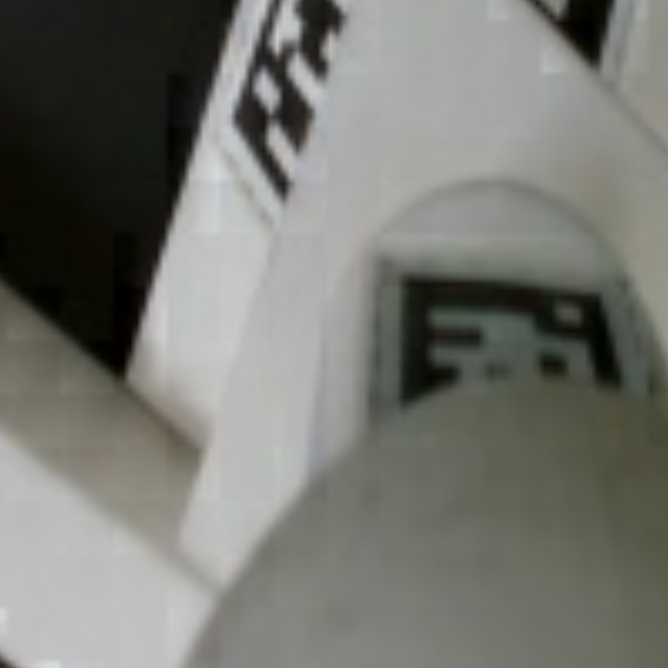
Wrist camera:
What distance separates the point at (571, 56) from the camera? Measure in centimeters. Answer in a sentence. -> The point at (571, 56) has a depth from the camera of 12.0 cm.
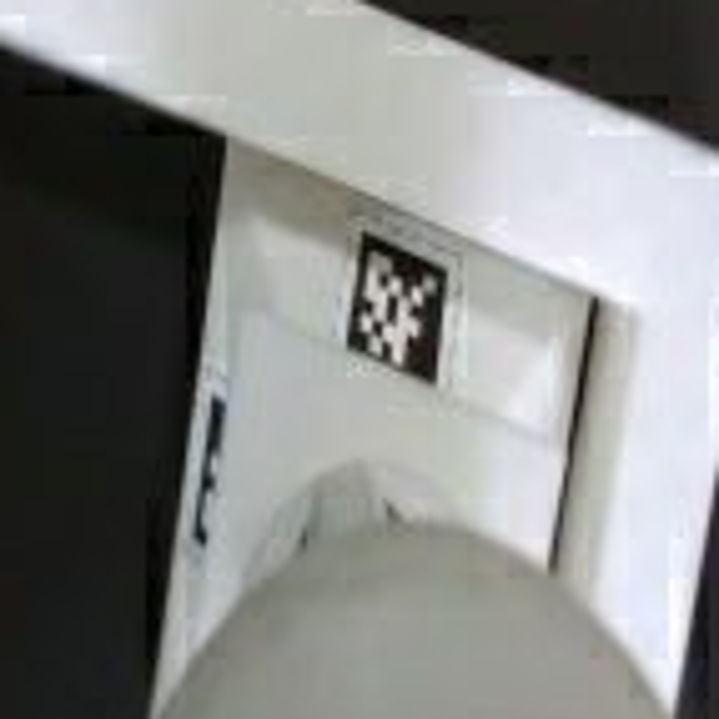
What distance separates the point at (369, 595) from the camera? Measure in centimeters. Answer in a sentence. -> The point at (369, 595) has a depth from the camera of 6.2 cm.
